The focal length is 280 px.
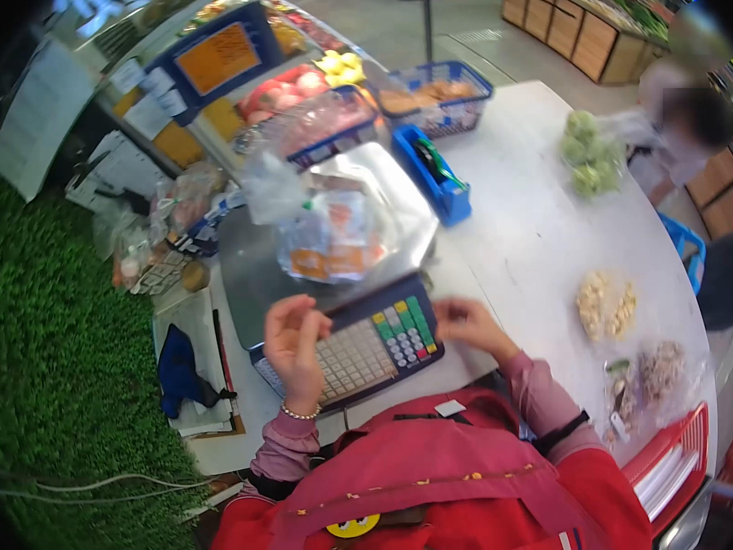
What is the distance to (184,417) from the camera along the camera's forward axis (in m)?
0.511

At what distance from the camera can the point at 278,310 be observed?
1.017ft

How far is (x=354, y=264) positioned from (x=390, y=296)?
3.14 inches

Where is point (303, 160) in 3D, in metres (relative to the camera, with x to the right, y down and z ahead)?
(-0.130, -0.235, 0.536)

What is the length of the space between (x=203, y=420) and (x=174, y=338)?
0.214 metres

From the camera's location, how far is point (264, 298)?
0.426 metres

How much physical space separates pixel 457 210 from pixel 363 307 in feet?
0.899

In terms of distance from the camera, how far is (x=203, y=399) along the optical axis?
0.509 metres

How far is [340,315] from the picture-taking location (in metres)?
0.398

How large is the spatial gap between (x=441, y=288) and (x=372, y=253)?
20.1 centimetres

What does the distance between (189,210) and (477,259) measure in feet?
1.969

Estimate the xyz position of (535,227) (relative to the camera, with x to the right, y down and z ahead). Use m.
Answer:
(0.365, -0.106, 0.527)

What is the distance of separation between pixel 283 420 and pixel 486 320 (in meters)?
0.330

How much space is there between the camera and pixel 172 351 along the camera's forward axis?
0.557 meters

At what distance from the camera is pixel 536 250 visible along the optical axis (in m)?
0.513

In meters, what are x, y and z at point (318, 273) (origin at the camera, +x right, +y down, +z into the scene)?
(-0.065, -0.002, 0.378)

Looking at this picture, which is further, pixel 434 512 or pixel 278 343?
pixel 278 343

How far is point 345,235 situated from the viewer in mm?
351

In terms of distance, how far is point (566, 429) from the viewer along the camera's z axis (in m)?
0.277
